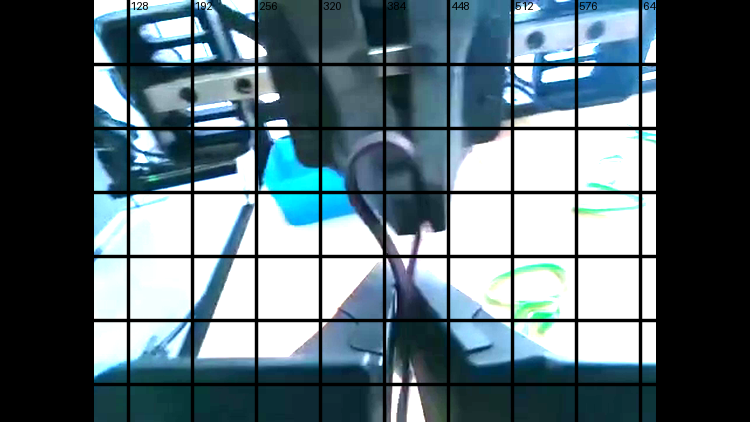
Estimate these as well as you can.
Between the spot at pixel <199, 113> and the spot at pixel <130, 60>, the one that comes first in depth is the spot at pixel <130, 60>.
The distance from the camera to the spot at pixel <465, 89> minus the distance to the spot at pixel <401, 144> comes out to 4.3 cm.
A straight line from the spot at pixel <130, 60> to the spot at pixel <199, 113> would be 2.8 cm long.
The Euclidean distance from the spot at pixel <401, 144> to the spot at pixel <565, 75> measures 11.0 cm.
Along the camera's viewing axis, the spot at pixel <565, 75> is 15.3 cm out.
